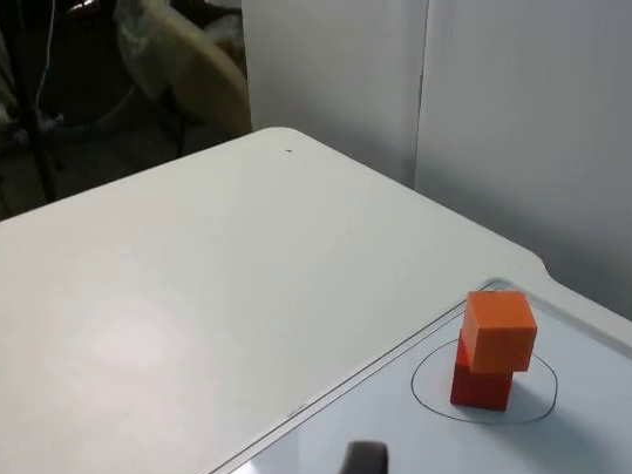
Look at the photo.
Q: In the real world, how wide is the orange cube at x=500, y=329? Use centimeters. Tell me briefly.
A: About 6.5 cm.
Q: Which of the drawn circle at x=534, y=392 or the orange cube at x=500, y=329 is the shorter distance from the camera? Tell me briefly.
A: It looks like the orange cube is nearer.
